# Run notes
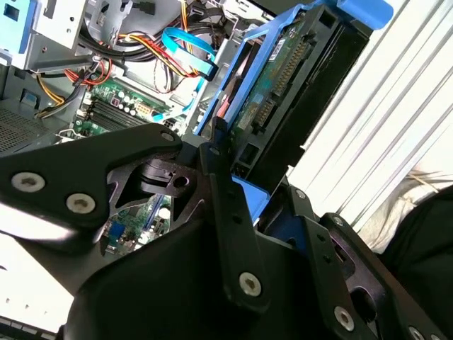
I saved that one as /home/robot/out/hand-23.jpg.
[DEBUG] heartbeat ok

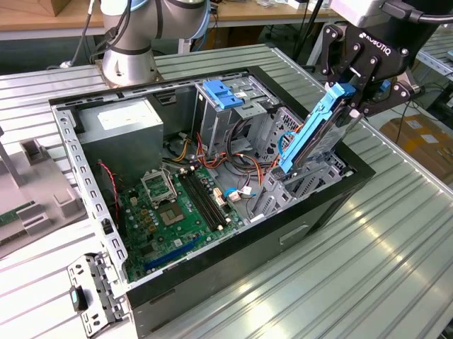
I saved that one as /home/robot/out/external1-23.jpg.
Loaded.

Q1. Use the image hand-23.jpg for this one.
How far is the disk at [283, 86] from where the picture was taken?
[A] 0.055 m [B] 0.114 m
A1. B

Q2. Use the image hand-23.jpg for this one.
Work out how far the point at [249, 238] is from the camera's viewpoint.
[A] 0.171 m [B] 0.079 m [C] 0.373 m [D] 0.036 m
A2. B

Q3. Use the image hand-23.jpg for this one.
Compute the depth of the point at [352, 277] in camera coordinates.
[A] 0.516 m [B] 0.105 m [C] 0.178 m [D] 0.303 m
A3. B

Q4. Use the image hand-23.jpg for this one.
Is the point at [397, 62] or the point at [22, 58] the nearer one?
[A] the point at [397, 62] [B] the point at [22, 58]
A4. B

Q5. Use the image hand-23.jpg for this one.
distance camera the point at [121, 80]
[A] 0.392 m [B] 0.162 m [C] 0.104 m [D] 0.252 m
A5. A

